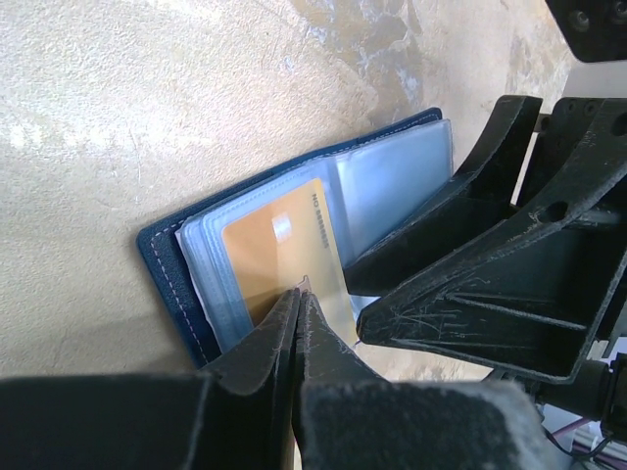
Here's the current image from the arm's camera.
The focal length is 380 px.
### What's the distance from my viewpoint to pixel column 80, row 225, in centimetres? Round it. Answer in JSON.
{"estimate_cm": 11}

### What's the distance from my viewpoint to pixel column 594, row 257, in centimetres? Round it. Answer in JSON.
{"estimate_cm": 13}

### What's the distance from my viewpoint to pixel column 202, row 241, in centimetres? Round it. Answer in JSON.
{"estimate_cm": 13}

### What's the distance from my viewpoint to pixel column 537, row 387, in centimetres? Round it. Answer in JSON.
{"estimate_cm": 42}

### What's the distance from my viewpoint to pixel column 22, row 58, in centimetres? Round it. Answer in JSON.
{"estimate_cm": 9}

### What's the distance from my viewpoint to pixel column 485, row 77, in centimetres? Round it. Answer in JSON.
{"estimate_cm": 27}

